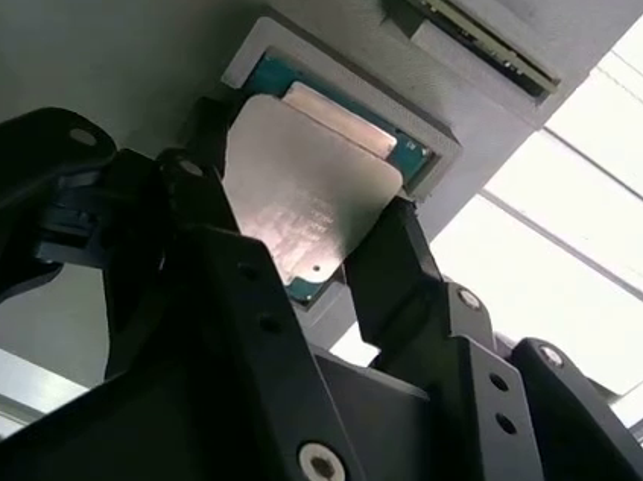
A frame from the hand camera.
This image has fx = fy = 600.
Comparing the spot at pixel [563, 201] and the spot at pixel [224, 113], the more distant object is the spot at pixel [563, 201].
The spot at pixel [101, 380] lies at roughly eight inches from the camera.
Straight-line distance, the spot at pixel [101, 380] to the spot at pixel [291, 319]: five inches.
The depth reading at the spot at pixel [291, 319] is three inches.
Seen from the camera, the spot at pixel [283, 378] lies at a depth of three inches.
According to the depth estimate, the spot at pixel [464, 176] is six inches from the camera.
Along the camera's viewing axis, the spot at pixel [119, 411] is three inches out.
